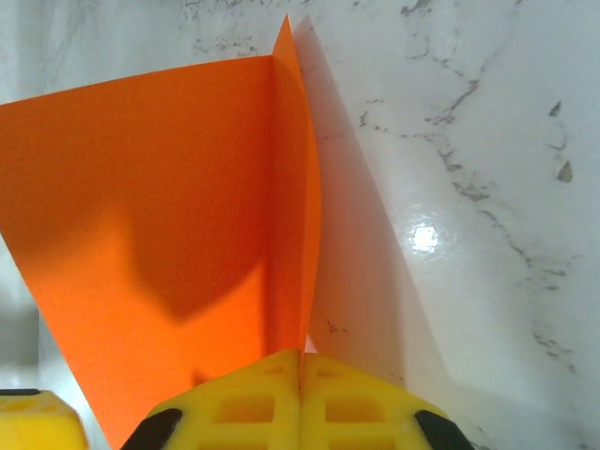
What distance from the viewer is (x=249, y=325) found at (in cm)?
11.5

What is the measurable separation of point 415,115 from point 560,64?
0.03 meters

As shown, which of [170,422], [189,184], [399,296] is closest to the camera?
[170,422]

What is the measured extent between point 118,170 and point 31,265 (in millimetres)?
32

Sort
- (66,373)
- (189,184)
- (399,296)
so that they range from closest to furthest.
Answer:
1. (399,296)
2. (189,184)
3. (66,373)

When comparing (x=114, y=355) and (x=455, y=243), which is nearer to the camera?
(x=455, y=243)

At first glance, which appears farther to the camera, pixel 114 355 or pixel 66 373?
pixel 66 373

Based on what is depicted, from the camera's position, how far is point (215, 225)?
0.11m

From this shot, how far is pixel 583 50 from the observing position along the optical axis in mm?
56

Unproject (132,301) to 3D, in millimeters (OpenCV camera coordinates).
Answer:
(-46, 21, 103)

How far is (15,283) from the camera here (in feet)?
1.74

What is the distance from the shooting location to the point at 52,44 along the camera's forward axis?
0.41m

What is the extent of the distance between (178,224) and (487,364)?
8.0 centimetres

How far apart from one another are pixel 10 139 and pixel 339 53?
0.261 feet

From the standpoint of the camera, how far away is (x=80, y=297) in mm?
98

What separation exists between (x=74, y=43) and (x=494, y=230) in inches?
14.97

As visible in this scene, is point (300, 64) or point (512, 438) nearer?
point (512, 438)

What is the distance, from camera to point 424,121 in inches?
2.99

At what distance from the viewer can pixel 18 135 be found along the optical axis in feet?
0.28

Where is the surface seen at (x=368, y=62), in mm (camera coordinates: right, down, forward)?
(16, -37, 86)

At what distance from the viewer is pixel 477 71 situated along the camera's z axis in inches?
2.67

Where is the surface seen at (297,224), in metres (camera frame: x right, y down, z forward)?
(-0.001, 0.000, 0.102)

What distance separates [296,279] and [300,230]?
0.045 ft
